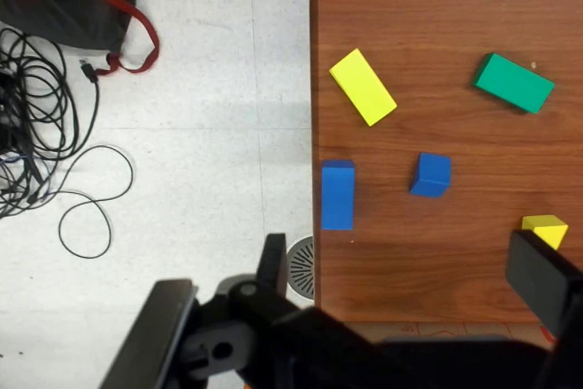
Q: How broad is the long blue block @ (338,169)? Use cm.
A: That'd be about 2.7 cm.
Q: The long blue block @ (338,169) is how far from the camera? Use cm.
A: Close to 34.9 cm.
